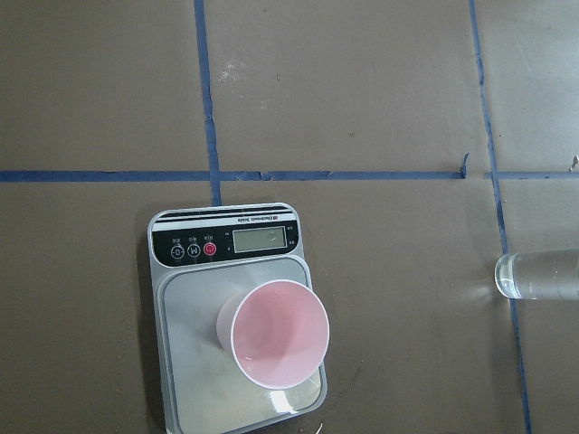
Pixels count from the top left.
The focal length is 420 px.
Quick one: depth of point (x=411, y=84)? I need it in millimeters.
542 millimeters.
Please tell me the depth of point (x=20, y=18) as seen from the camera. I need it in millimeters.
370 millimeters.
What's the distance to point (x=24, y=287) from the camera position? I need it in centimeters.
34.6 centimeters.
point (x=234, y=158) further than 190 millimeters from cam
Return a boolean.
True
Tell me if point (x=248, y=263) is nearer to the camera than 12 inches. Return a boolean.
False
